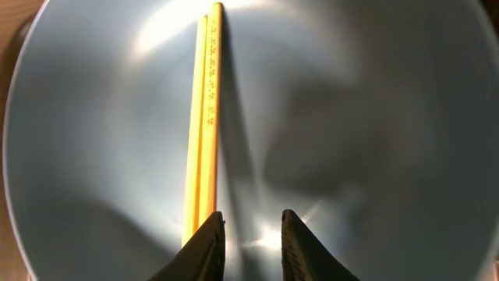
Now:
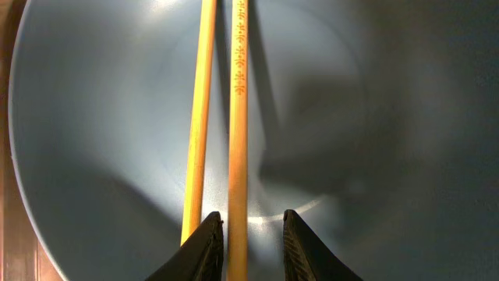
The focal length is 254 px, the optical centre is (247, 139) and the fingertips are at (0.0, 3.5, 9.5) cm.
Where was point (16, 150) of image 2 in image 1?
[9, 186]
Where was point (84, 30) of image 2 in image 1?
[75, 70]
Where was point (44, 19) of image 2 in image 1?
[37, 59]
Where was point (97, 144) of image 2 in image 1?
[89, 178]
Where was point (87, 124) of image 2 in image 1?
[80, 159]
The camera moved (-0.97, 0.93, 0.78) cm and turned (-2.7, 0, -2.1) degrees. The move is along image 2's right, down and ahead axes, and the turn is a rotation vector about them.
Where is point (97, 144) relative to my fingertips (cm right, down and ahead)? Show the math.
In image 1: (89, 178)
Lens distortion: small
Corrected for the turn = (89, 178) rotated by (2.7, 0, 2.1) degrees = (89, 160)
Shift in y = 160 − 144 = 16 px
Pixels from centre = 160 − 139 = 21 px
Depth = (focal length × move down − pixels from centre × move ahead) / shift = (254 × 0.93 − 21 × 0.78) / 16 = (236.22 − 16.38) / 16 = 219.84 / 16 = 13.7 cm
Right of the camera = (x − centre x) × depth / focal length = (97 − 247) × 13.7 / 254 = -8.1 cm
Down from the camera = (y − centre y) × depth / focal length = (144 − 139) × 13.7 / 254 = 0.3 cm
From the fingertips = (right, down, depth) − fingertips = (-8.1, 0.3, 13.7) − (0.0, 3.5, 9.5) = (-8.1, -3.2, 4.2) cm
Would the fingertips close on that exact spot? no
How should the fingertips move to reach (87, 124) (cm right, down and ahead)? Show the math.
In image 1: (80, 159)
Lens distortion: small
Corrected for the turn = (80, 159) rotated by (2.7, 0, 2.1) degrees = (80, 141)
Shift in y = 141 − 124 = 17 px
Pixels from centre = 141 − 139 = 2 px
Depth = (focal length × move down − pixels from centre × move ahead) / shift = (254 × 0.93 − 2 × 0.78) / 17 = (236.22 − 1.56) / 17 = 234.66 / 17 = 13.8 cm
Right of the camera = (x − centre x) × depth / focal length = (87 − 247) × 13.8 / 254 = -8.7 cm
Down from the camera = (y − centre y) × depth / focal length = (124 − 139) × 13.8 / 254 = -0.8 cm
From the fingertips = (right, down, depth) − fingertips = (-8.7, -0.8, 13.8) − (0.0, 3.5, 9.5) = (-8.7, -4.3, 4.3) cm
Would the fingertips close on that exact spot? no
